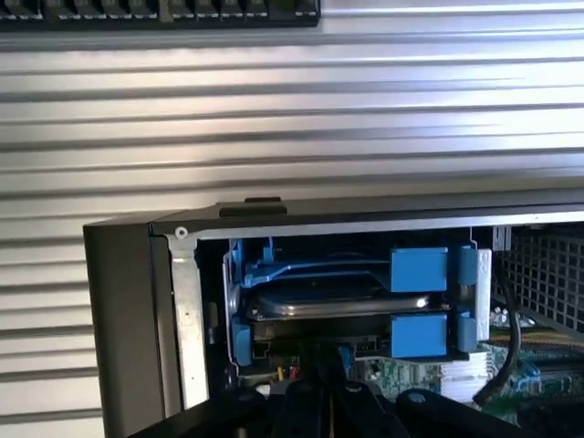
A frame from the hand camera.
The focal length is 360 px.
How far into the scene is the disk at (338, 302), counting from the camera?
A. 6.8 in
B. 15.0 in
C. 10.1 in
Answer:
A
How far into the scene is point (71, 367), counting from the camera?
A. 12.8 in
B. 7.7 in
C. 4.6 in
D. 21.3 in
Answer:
A
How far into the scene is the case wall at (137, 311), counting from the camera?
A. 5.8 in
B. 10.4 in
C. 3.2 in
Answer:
A
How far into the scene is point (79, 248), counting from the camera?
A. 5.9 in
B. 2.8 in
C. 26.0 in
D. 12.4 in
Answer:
D
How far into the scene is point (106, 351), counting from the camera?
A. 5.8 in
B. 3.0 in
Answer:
A
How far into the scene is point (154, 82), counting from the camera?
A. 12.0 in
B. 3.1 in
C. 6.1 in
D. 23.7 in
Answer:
A
